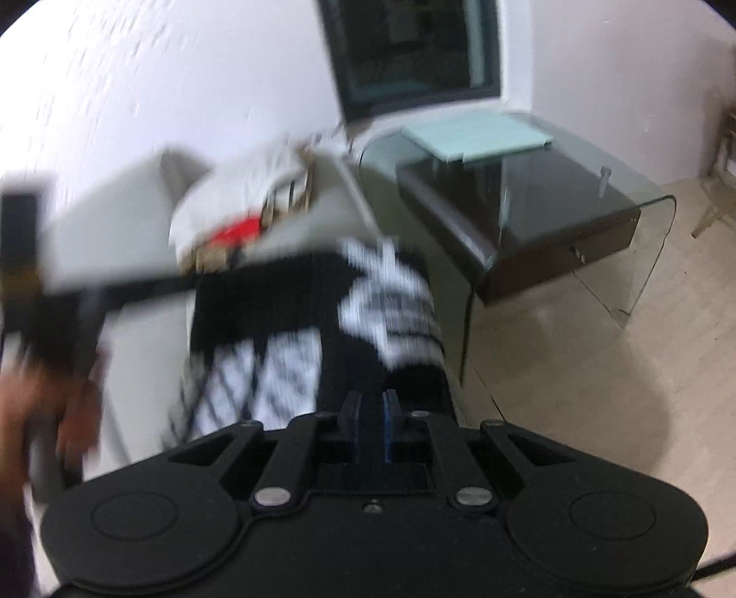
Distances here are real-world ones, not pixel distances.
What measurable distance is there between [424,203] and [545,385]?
1.626 feet

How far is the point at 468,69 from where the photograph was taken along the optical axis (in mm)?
698

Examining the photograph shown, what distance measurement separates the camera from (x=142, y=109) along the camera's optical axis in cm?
43.0

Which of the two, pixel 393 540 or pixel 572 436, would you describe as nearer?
pixel 393 540

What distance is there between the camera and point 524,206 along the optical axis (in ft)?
1.48

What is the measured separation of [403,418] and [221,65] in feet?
2.17

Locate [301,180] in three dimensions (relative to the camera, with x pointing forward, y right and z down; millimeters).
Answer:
(416, -99, -186)

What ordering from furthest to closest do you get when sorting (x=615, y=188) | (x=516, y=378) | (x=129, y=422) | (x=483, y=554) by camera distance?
(x=516, y=378)
(x=615, y=188)
(x=129, y=422)
(x=483, y=554)

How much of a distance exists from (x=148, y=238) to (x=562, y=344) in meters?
0.92

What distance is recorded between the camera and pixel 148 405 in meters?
0.40

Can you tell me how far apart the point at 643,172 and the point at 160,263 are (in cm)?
163.8

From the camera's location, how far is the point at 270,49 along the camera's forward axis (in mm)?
451

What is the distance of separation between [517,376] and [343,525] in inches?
30.05

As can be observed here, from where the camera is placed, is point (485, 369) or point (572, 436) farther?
point (485, 369)

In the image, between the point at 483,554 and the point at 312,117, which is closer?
the point at 483,554

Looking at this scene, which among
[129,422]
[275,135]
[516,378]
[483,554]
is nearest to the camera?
[483,554]

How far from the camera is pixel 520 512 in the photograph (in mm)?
50

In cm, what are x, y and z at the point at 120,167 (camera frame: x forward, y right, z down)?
(48.4, -50.7, -30.5)

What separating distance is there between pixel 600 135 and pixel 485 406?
0.93m

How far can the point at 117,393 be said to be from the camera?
41.8 cm

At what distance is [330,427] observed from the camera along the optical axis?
0.10m

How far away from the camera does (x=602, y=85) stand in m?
0.67

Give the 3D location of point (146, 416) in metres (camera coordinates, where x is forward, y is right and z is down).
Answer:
(0.385, -0.320, 0.133)
